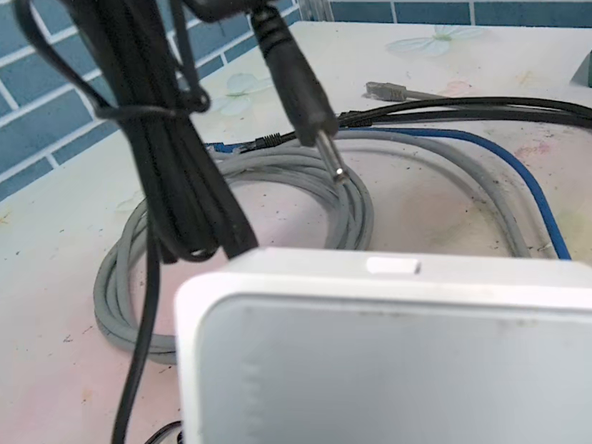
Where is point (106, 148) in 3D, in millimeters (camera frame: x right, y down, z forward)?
(-187, -67, 572)

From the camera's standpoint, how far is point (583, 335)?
56mm

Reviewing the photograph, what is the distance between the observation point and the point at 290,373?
0.218ft

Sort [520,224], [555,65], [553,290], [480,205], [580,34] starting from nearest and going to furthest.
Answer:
1. [553,290]
2. [520,224]
3. [480,205]
4. [555,65]
5. [580,34]

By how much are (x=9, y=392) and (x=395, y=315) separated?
32.5 cm

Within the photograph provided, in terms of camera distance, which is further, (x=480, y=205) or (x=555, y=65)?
(x=555, y=65)

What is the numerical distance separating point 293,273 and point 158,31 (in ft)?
0.169

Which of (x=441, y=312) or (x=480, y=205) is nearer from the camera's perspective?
(x=441, y=312)

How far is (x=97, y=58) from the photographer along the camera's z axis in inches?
3.82

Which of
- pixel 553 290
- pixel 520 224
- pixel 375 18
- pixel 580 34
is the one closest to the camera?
pixel 553 290

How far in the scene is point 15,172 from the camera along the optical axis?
0.576 meters

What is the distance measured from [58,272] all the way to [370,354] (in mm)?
390

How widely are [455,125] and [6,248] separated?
15.22 inches

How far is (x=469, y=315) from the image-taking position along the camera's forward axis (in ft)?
0.196

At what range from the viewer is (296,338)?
0.066 metres

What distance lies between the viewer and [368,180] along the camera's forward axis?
14.81 inches

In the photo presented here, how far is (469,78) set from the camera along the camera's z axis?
1.513 feet

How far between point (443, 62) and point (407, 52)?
0.189ft

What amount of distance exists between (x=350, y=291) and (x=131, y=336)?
0.272 metres

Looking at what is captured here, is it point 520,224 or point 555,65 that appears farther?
point 555,65

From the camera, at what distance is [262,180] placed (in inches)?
16.74

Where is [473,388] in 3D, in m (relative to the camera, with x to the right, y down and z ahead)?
(0.024, 0.021, 0.060)

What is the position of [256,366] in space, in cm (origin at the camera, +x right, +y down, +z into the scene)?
(-0.5, 1.9, 6.8)
